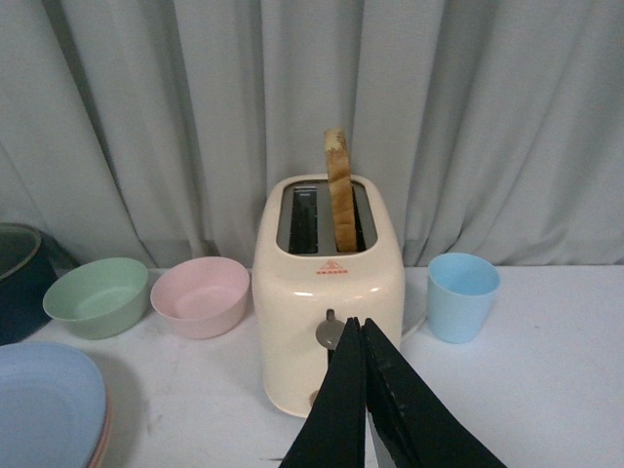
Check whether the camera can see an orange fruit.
No
